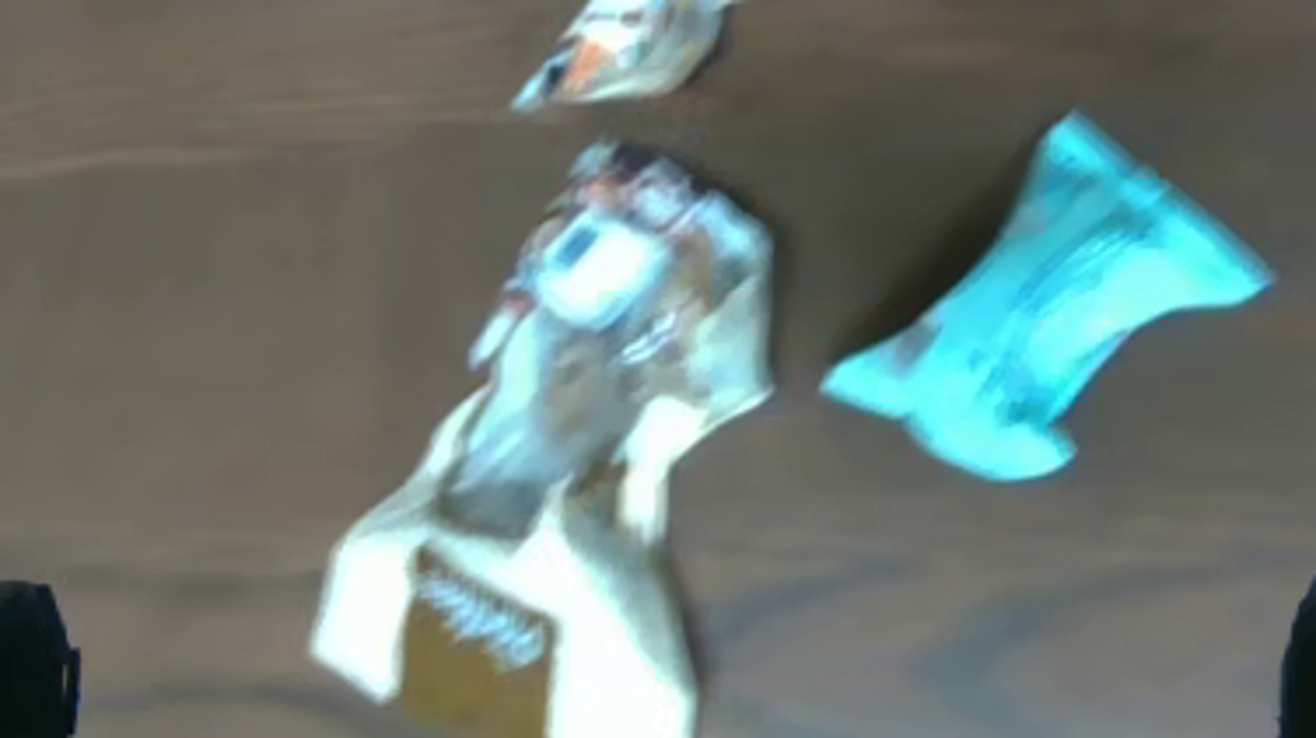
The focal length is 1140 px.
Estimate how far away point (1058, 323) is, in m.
0.361
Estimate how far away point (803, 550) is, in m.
0.397
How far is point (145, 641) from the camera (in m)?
0.464
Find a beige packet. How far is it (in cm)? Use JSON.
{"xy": [502, 627], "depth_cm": 37.8}
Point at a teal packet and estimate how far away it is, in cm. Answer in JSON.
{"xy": [1107, 260], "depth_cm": 35.8}
